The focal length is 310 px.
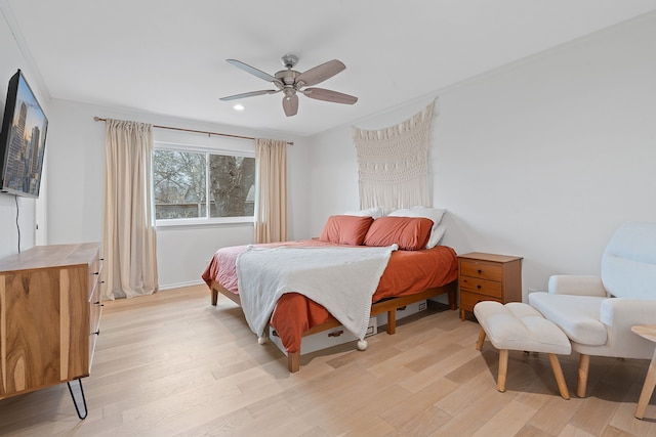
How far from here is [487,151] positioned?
10.3 feet

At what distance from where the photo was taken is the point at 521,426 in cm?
154

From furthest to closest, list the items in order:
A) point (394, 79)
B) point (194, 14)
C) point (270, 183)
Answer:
point (270, 183)
point (394, 79)
point (194, 14)

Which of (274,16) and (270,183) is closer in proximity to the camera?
(274,16)

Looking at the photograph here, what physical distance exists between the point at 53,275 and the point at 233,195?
3.54 m

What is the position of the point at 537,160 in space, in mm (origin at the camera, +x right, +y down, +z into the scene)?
(1885, -525, 2777)

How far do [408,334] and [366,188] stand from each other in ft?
7.38

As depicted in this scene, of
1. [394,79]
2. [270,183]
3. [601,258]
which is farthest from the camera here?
[270,183]

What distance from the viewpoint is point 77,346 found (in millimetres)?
1600

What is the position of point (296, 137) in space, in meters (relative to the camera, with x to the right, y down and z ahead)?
(-0.56, -1.45, 5.53)

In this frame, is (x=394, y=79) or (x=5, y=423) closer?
(x=5, y=423)

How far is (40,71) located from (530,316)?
14.9 feet

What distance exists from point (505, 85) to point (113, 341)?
14.0 ft

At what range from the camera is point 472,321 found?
9.75ft

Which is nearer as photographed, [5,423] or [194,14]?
[5,423]

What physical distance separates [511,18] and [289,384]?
114 inches

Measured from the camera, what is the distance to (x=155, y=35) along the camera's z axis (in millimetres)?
2291

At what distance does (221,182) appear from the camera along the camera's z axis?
194 inches

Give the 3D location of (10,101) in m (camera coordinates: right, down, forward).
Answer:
(-1.80, -0.66, 1.75)

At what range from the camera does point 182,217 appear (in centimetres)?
459

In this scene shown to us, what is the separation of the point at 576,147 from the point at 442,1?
165 centimetres

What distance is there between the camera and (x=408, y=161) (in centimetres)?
387

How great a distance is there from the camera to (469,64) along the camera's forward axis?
9.45 ft
